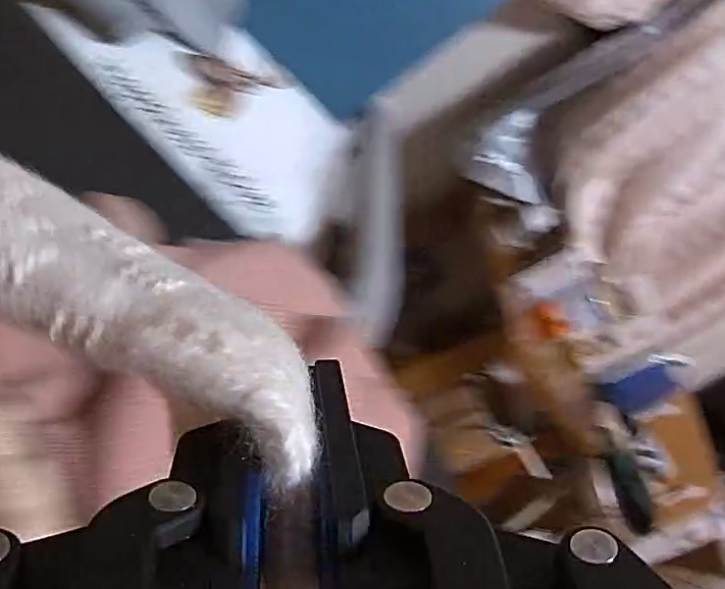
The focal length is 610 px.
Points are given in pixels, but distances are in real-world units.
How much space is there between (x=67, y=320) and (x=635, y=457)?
5.711 feet

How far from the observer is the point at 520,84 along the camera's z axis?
3.956ft

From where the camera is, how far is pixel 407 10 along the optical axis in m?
0.895

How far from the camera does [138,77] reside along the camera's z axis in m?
0.614

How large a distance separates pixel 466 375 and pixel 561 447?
0.372m

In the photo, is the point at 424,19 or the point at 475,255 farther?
the point at 475,255

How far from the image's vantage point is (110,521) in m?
0.076

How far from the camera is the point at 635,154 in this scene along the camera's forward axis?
120.3 centimetres

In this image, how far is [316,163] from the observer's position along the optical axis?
850 millimetres

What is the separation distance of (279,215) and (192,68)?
0.217 m

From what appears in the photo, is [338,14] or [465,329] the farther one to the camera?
[465,329]

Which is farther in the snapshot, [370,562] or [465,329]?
[465,329]

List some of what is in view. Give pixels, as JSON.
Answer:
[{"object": "cluttered desk", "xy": [596, 412]}]

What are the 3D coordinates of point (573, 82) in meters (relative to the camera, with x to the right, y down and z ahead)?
(0.442, -0.416, 1.129)

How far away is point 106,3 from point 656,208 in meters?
1.243

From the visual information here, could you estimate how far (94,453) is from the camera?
0.734ft

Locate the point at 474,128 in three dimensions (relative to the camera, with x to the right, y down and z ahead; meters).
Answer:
(0.246, -0.351, 1.251)

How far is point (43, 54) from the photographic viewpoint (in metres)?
0.370
